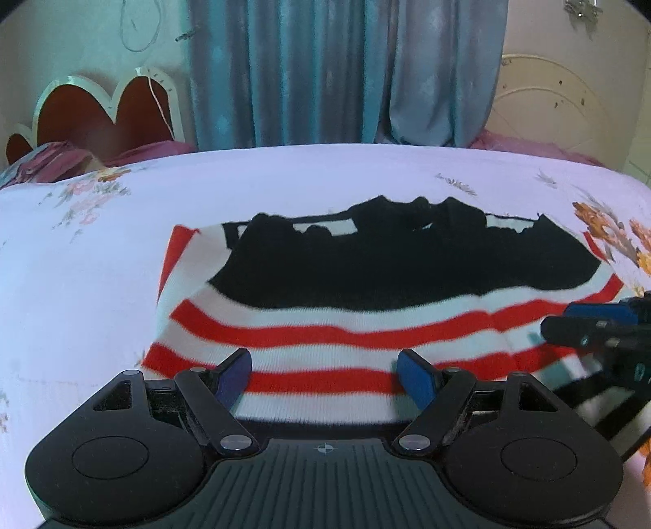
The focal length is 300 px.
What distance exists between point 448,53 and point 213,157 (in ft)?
4.275

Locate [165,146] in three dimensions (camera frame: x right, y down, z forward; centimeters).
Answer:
(-78.6, -65.5, 124.6)

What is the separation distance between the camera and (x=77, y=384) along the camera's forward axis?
15.4 cm

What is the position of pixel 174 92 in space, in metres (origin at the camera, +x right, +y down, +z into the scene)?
(-0.731, -0.907, 1.132)

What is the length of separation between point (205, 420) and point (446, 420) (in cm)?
6.2

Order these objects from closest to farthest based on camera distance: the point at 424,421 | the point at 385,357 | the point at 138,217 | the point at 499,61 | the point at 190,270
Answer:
the point at 424,421 < the point at 385,357 < the point at 190,270 < the point at 138,217 < the point at 499,61

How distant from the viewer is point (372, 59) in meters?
1.086

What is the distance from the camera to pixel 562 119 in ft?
4.224

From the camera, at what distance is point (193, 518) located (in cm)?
3.6

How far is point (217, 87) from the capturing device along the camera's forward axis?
113.8cm

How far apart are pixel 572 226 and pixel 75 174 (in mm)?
1648

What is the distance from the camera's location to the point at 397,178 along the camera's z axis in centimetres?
36.5

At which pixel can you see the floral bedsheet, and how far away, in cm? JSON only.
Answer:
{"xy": [81, 285], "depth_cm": 22.4}

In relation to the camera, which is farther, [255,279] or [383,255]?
[383,255]

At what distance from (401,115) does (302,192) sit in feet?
3.896

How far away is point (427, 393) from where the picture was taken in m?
0.103

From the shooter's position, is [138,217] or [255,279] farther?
[138,217]

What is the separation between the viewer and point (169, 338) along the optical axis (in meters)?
0.163
